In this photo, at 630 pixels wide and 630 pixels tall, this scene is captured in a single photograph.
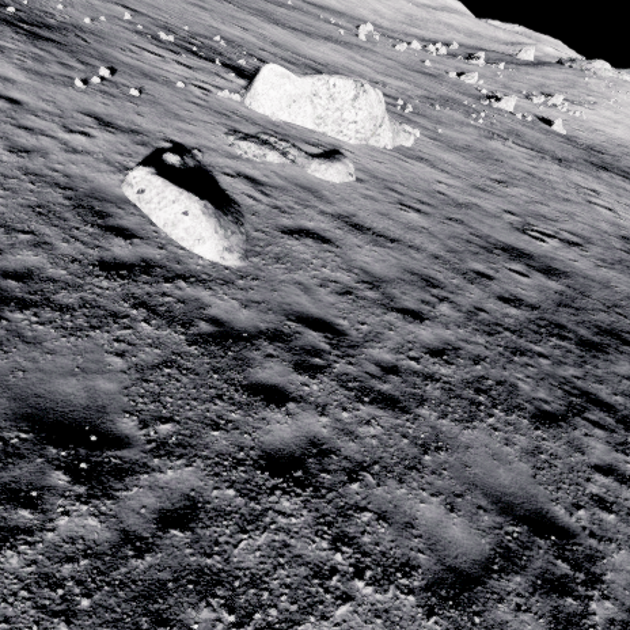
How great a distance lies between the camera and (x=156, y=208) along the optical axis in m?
8.14

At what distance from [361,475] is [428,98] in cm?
3572

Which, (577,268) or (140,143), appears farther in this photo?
(577,268)

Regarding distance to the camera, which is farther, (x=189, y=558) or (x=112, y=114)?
(x=112, y=114)

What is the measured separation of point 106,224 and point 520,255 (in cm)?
1248

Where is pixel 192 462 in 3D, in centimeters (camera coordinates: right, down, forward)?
(-135, 158, 482)

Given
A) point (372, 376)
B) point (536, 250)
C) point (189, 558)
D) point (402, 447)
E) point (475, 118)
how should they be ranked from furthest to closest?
point (475, 118) → point (536, 250) → point (372, 376) → point (402, 447) → point (189, 558)

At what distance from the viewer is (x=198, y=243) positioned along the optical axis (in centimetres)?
786

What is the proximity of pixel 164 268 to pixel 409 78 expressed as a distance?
133 feet

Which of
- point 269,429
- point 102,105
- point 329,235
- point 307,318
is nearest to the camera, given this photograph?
point 269,429

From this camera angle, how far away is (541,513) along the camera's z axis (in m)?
6.18

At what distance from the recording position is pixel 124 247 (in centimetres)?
724

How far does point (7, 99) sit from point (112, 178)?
3.82m

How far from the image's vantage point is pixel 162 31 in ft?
65.9

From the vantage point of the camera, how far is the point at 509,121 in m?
39.5

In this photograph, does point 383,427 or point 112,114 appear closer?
point 383,427

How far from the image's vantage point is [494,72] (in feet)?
216

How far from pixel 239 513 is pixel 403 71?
4724 centimetres

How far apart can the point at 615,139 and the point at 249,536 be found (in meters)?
65.7

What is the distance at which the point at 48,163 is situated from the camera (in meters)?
8.38

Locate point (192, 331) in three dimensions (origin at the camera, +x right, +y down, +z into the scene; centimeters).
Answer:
(-181, 23, 635)

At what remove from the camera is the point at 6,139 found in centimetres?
848

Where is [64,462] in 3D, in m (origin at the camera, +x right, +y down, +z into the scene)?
(-2.47, 1.43, 4.31)
